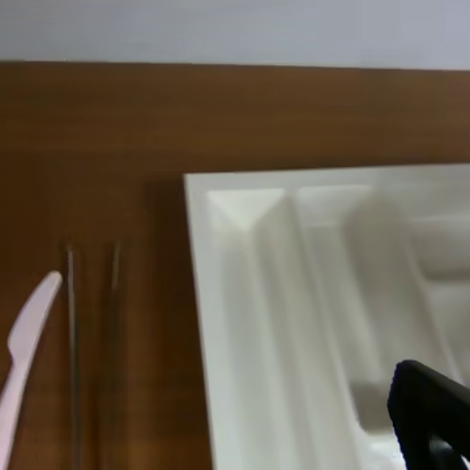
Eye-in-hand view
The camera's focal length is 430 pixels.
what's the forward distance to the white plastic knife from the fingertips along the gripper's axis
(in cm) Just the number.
12.7
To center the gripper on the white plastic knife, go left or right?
left
